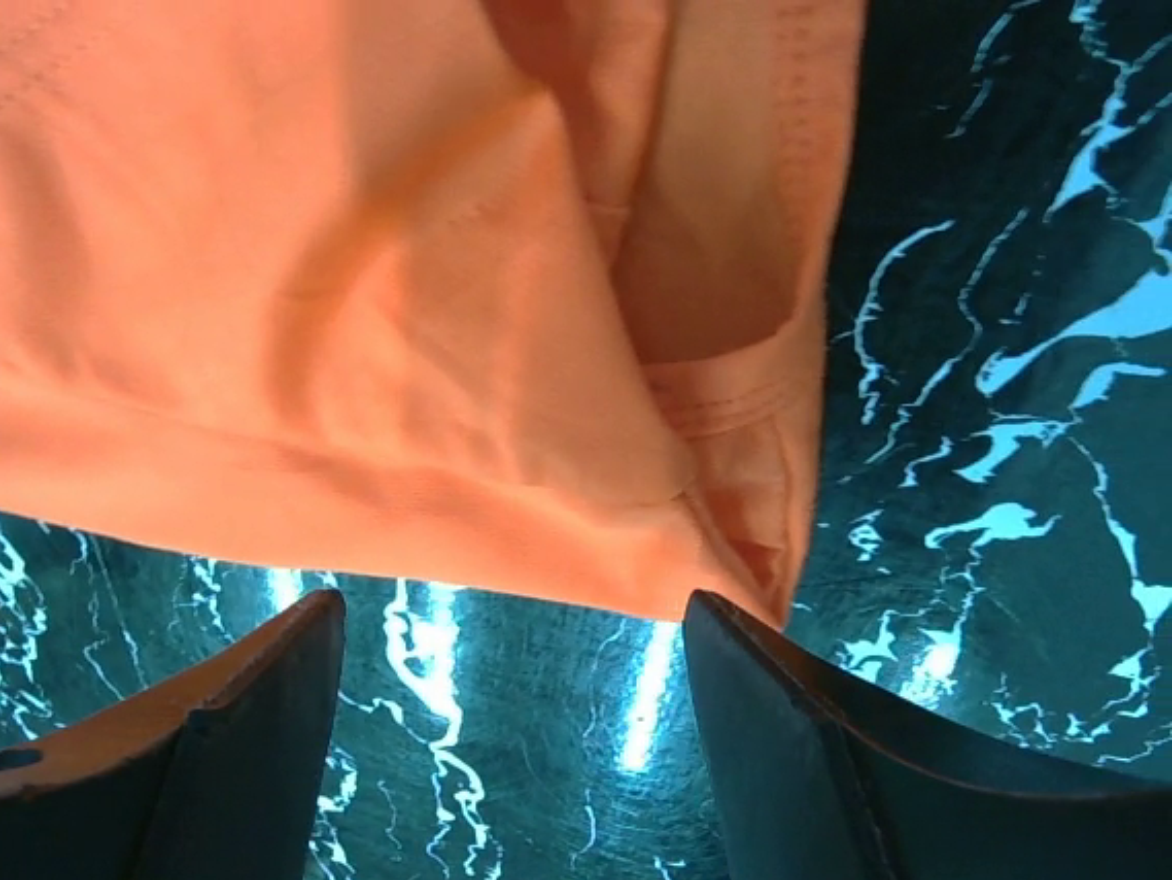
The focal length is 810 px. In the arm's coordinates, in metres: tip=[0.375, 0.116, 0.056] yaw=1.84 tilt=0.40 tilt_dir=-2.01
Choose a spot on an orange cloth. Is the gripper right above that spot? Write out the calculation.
Orange cloth: at (437, 289)
Where the gripper would land: (558, 510)
Offset right in the image: about -0.023 m
Offset up in the image: about 0.050 m
Image right, in the arm's axes = (cos(yaw), sin(yaw)) = (cos(1.84), sin(1.84)) = (-0.266, 0.964)
Image up, in the arm's axes = (-sin(yaw), cos(yaw)) = (-0.964, -0.266)
Move = offset right * image right + offset up * image up = -0.023 * (-0.266, 0.964) + 0.050 * (-0.964, -0.266) = (-0.042, -0.035) m
Target = tip + move = (0.375, 0.116) + (-0.042, -0.035) = (0.333, 0.081) m
Distance to move = sqrt((-0.042)^2 + (-0.035)^2) = 0.055 m
Lined up (within 0.02 m)? 0.055 >= 0.02, so no
